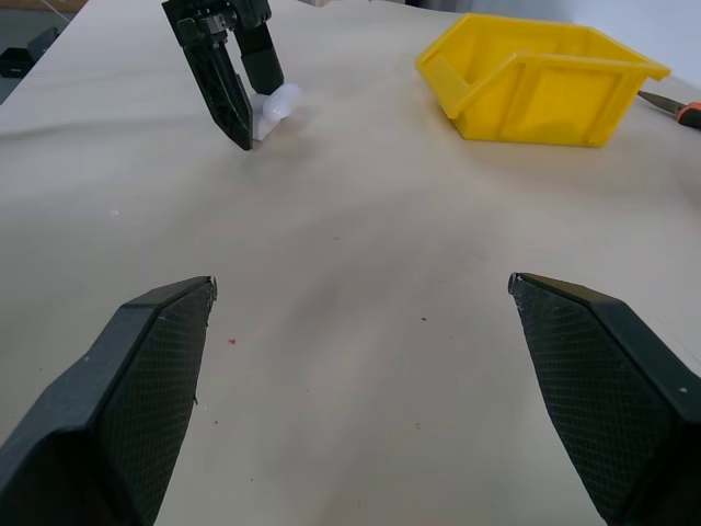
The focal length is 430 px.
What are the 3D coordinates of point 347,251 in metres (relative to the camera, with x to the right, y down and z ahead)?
(0.001, -0.008, 0.247)

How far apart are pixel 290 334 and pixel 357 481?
71mm

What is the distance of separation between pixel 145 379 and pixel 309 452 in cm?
10.5

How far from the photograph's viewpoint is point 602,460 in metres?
0.069

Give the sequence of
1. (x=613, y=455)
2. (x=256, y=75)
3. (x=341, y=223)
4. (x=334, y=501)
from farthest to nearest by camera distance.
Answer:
1. (x=256, y=75)
2. (x=341, y=223)
3. (x=334, y=501)
4. (x=613, y=455)

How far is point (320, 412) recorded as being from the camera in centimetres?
17.0

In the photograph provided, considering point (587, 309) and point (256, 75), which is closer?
point (587, 309)

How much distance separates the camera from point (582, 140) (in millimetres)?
385

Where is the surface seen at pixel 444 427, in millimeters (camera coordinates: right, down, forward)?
(37, 62, 165)

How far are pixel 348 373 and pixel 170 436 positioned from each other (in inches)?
4.57

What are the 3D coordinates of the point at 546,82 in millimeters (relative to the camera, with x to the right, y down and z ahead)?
(160, -146, 344)

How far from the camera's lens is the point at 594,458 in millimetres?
71

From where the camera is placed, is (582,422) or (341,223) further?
(341,223)

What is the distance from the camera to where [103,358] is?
63 mm

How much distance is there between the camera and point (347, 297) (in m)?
0.219

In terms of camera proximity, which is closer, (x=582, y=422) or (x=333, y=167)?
(x=582, y=422)

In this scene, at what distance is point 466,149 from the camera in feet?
1.184

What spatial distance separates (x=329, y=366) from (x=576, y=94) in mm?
318

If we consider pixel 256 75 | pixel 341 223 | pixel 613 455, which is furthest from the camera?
pixel 256 75

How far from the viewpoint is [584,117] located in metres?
0.371

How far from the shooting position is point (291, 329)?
20.0 cm

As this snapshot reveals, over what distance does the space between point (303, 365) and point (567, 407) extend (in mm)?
123

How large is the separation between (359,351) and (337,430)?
0.130ft
